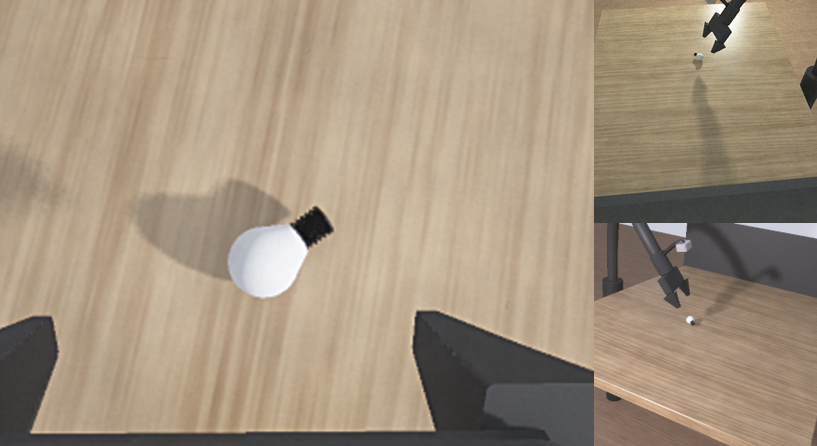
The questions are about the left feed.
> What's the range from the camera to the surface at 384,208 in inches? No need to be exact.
10 in
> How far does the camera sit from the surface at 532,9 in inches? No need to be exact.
11 in
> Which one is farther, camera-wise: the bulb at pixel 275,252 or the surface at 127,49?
the surface at 127,49
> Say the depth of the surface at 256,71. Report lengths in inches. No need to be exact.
11 in
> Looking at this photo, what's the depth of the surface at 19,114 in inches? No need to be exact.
11 in
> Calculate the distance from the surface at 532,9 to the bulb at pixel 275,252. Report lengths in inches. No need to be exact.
7 in
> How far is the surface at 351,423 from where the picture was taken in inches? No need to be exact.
10 in
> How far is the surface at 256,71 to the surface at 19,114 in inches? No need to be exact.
5 in
